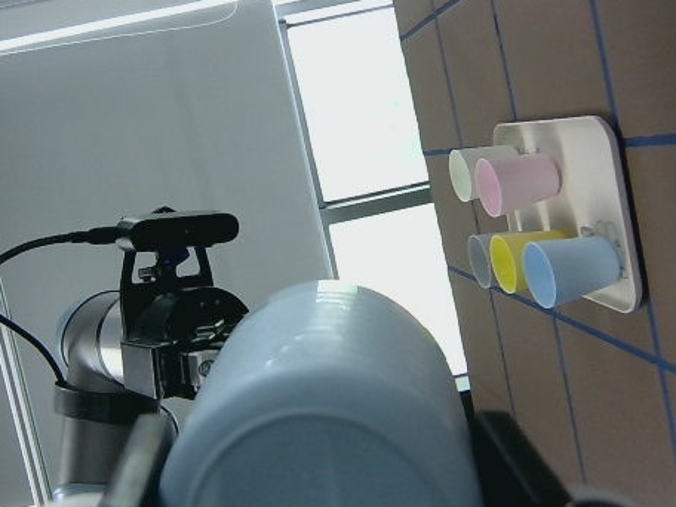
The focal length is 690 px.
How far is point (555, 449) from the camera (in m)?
1.078
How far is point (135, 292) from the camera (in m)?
0.460
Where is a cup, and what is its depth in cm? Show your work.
Pixel: (570, 269)
Endpoints: (527, 279), (615, 250)
Size in the image = sqrt((615 - 527)^2 + (279 - 250)^2) = 93 px
Actual size: about 10.0 cm
Depth = focal length * actual size / size in the image = 690 * 10.0 / 93 = 74.2 cm
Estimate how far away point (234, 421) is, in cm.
11.5
